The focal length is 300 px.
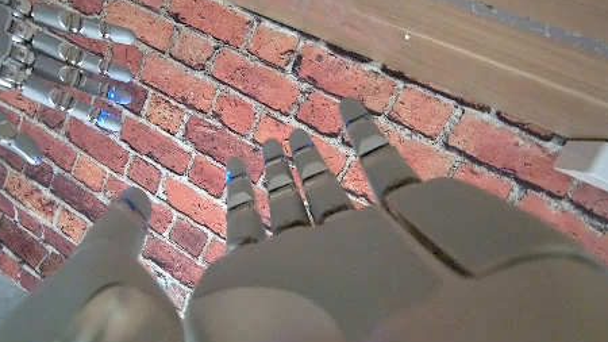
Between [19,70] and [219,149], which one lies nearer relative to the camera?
[19,70]

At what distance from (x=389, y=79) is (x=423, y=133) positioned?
105 millimetres

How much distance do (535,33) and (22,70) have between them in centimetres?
45.4

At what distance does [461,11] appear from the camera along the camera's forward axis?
0.965 feet

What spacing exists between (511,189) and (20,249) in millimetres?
1122

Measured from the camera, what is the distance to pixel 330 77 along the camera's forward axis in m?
0.567

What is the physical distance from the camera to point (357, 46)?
0.514 metres

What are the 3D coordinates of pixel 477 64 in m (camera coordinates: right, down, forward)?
(0.199, -0.117, 0.392)

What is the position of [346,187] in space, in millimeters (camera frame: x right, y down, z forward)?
(74, 27, 590)

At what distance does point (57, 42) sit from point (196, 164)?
1.216 ft

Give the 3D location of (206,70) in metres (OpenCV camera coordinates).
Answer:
(-0.202, -0.189, 0.584)

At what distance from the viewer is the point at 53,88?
0.841 ft

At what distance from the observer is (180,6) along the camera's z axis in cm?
57.3

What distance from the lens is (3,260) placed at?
715 millimetres

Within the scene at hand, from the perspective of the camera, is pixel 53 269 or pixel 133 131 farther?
pixel 53 269

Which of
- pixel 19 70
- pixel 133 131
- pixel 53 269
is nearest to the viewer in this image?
pixel 19 70

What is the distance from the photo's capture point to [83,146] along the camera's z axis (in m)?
0.638

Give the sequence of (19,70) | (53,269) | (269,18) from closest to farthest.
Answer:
(19,70) → (269,18) → (53,269)

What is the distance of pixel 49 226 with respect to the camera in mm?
680

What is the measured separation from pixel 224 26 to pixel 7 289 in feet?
5.014

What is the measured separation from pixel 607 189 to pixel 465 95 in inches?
9.05

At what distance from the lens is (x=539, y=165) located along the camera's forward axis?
56.0 cm
